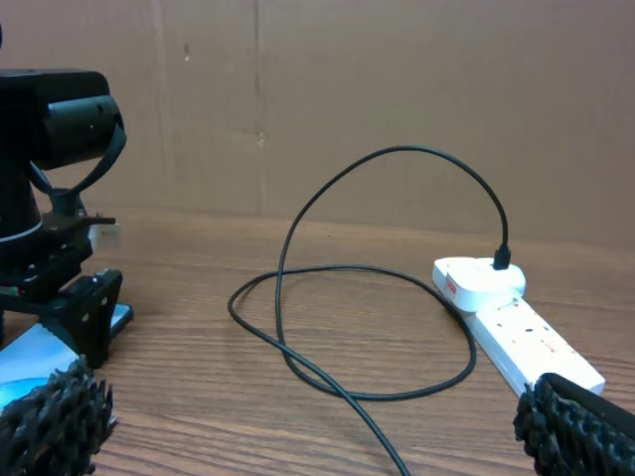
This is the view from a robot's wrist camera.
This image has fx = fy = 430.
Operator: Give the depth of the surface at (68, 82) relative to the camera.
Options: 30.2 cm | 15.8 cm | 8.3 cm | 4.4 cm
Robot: 30.2 cm
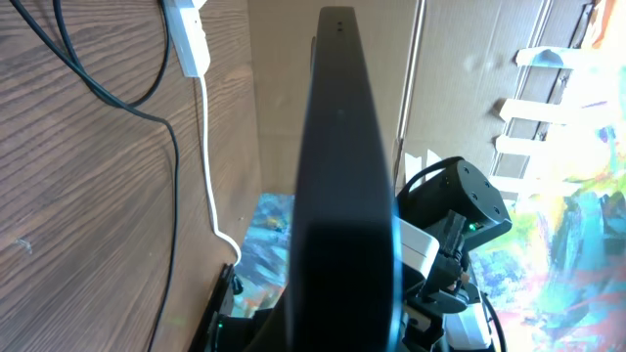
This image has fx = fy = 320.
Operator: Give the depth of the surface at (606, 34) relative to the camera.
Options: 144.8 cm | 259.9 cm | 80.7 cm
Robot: 80.7 cm
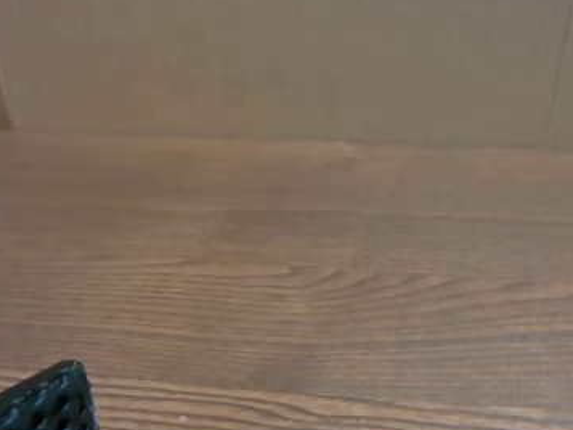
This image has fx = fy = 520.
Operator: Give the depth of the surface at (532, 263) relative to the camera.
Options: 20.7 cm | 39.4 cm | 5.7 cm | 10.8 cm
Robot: 39.4 cm
